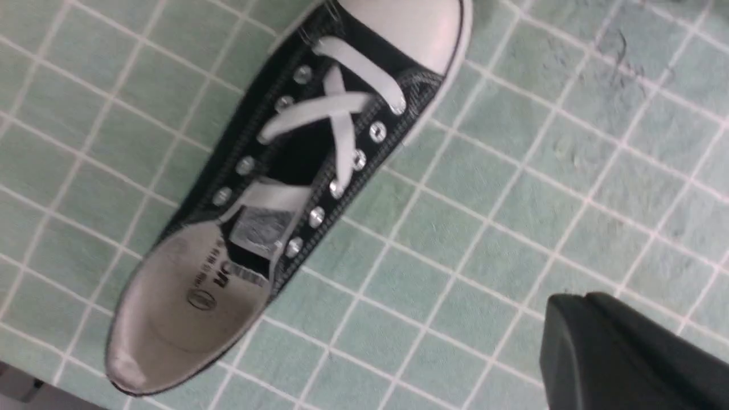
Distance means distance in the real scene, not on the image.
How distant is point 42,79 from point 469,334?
0.992 feet

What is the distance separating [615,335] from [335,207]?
165 millimetres

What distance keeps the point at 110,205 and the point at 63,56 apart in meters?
0.093

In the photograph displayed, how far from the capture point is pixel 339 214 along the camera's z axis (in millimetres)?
254

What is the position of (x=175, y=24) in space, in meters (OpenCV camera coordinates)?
(-0.113, -0.111, 0.310)

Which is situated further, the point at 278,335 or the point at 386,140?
the point at 278,335

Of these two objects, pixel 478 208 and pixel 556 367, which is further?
pixel 478 208

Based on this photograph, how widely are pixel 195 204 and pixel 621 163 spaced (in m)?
0.244

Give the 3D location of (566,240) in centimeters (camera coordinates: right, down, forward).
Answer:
(12.3, 1.9, 31.4)

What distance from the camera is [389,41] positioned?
25.2 centimetres

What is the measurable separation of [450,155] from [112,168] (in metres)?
0.205

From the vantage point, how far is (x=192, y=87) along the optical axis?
0.310 m

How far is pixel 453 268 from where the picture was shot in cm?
31.8

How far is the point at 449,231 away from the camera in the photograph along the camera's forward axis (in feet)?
1.034

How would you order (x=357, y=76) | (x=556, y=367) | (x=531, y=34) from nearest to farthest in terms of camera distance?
1. (x=556, y=367)
2. (x=357, y=76)
3. (x=531, y=34)

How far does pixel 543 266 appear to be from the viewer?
1.038ft

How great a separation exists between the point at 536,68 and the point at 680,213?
0.405 ft

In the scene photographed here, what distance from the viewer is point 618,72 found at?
304 millimetres

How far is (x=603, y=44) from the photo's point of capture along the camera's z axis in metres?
0.303

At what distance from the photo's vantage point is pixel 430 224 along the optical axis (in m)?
0.315

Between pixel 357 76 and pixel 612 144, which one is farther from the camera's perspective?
pixel 612 144

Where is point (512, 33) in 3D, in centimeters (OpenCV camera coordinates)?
(8.6, -10.3, 30.4)

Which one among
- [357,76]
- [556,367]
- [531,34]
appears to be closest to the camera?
[556,367]
